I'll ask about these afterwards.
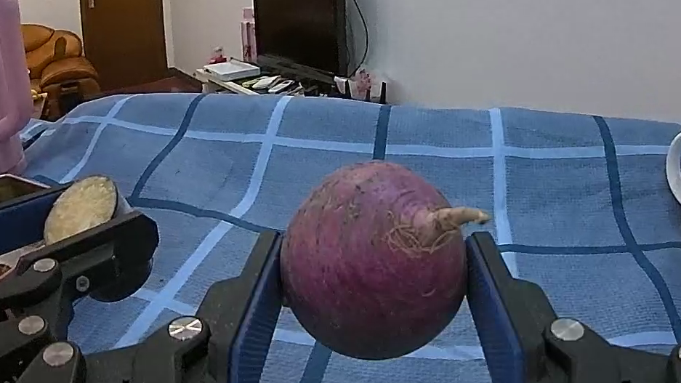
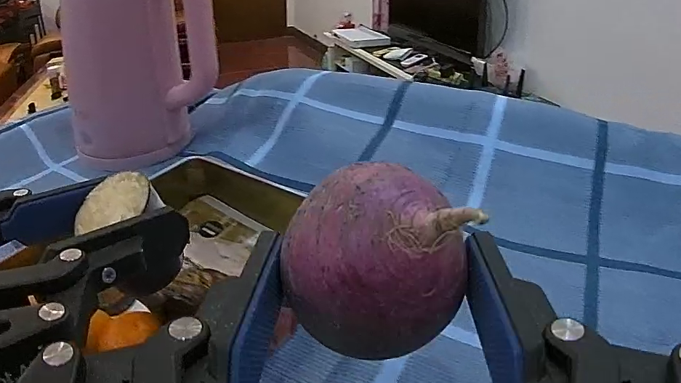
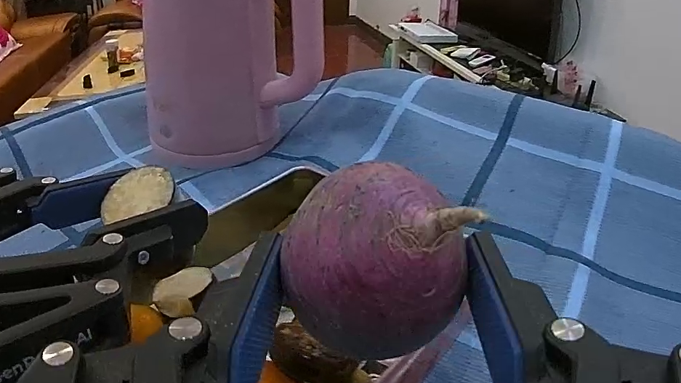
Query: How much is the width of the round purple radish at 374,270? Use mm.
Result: 46mm
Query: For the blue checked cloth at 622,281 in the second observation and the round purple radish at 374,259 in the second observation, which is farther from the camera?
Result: the blue checked cloth
